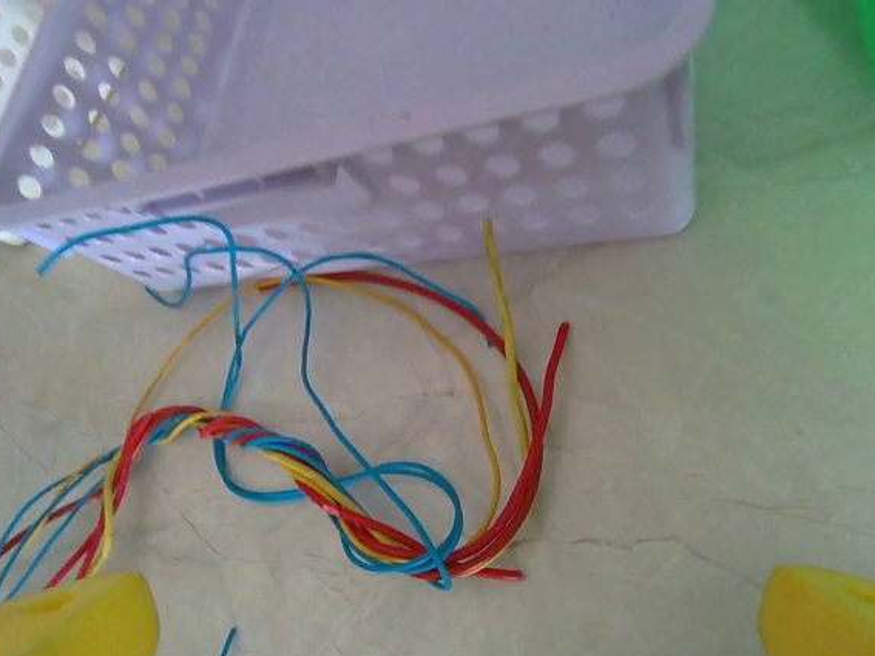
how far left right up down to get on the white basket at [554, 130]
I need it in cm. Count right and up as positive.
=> [2.3, 6.1]
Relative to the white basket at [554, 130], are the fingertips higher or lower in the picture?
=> lower
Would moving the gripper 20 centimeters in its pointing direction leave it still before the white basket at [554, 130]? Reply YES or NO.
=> NO
